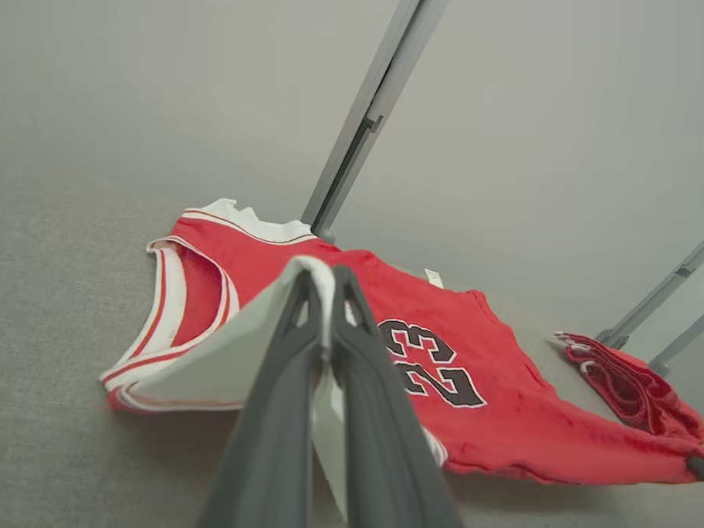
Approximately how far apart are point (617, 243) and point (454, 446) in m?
0.98

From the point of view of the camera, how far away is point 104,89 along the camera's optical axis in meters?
0.58

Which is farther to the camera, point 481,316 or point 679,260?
point 679,260

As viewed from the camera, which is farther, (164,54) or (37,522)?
(164,54)

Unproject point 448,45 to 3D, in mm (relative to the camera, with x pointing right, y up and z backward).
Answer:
(170, 386, -656)

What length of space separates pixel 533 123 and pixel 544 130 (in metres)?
0.03

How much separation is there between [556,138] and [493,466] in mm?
749

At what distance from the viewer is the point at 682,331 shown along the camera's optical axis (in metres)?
1.10

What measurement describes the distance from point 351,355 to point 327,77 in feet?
2.17

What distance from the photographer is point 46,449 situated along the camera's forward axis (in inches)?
6.97

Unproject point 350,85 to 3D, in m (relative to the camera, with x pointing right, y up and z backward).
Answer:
(-0.004, 0.317, -0.659)

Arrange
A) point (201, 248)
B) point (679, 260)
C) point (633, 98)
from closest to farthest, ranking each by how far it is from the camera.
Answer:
point (201, 248) → point (633, 98) → point (679, 260)

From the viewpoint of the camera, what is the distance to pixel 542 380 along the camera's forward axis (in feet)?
1.42

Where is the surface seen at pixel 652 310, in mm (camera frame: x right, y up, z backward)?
(905, -141, -1157)

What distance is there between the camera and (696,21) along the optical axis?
2.281ft

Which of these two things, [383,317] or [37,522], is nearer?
[37,522]

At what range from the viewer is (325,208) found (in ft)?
2.68

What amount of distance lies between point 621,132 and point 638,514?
30.27 inches

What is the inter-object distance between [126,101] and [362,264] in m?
0.49

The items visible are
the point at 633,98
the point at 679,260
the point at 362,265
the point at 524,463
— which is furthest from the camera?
the point at 679,260

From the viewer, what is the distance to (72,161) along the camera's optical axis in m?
0.63

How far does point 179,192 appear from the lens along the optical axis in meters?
0.70

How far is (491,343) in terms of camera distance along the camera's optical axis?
44.6 centimetres
